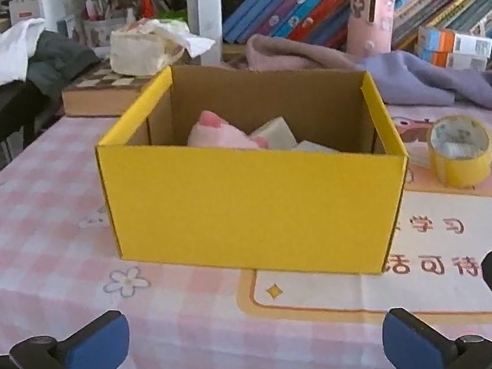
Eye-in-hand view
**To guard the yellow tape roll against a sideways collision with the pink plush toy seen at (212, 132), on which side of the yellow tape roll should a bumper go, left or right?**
Left

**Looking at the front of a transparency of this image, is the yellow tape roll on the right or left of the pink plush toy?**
Right

